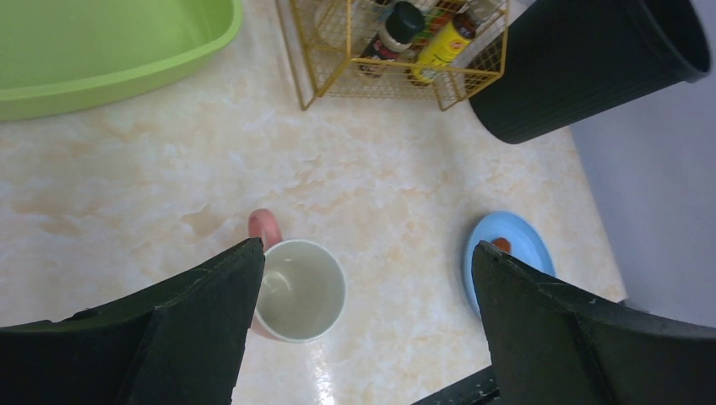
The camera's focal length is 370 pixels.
### Is point <471, 194> less than 1 m away from where the picture was taken?
yes

### Estimate depth: point <554, 146>. (Unit: metres) Digits only.
0.755

### How far do you reckon point <471, 194> is from point <386, 150> in metres? Digits only.
0.166

### Roughly how far is point <282, 282> from point <427, 326> in the actual scene in metres? Digits only.
0.207

### Would point <427, 326> be more than 0.7 m from the camera in this shot?
no

### As seen in the photo, which lies farther from the camera: point <355, 78> or point <282, 282>?
point <355, 78>

### Identify whichever of point <205, 288> and point <386, 150> lies farther from the camera.
point <386, 150>

